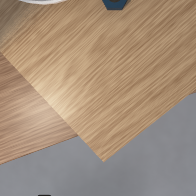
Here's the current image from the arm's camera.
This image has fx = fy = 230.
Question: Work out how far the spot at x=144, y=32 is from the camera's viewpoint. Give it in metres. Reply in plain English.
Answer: From where the picture was taken, the spot at x=144, y=32 is about 0.346 meters away.

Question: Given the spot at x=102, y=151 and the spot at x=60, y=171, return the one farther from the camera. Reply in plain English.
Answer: For the spot at x=102, y=151 versus the spot at x=60, y=171, the deeper object is the spot at x=60, y=171.

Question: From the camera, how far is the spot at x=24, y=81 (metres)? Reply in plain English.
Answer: The spot at x=24, y=81 lies at roughly 0.377 meters from the camera.

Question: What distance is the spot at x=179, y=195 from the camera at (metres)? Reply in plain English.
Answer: The camera's distance to the spot at x=179, y=195 comes out to 1.291 meters.

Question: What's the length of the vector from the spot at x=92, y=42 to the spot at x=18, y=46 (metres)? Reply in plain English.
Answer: From the spot at x=92, y=42 to the spot at x=18, y=46 it is 0.119 meters.

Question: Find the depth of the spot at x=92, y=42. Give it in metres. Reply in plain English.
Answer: The spot at x=92, y=42 lies at roughly 0.356 meters from the camera.

